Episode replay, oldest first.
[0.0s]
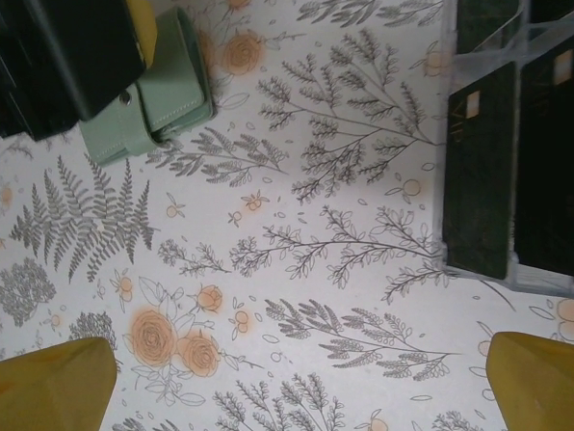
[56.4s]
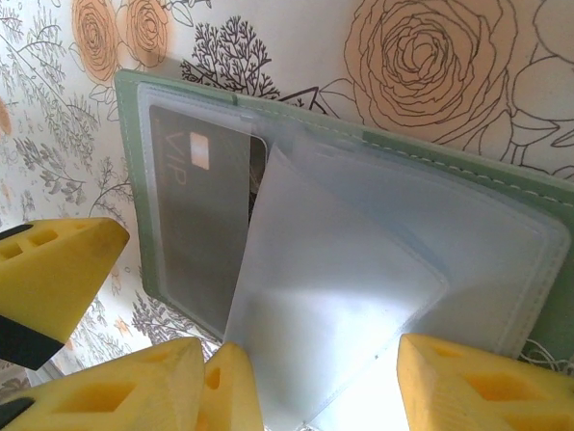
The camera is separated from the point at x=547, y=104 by 2.6 inches.
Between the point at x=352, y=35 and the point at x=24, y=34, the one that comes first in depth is the point at x=352, y=35.
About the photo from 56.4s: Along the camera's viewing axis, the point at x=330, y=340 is 4.2 inches out.
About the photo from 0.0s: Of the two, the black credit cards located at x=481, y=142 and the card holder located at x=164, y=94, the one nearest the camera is the black credit cards.
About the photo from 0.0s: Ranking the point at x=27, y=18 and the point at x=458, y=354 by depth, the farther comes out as the point at x=458, y=354.
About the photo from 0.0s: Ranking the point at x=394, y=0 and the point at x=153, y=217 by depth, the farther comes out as the point at x=153, y=217.
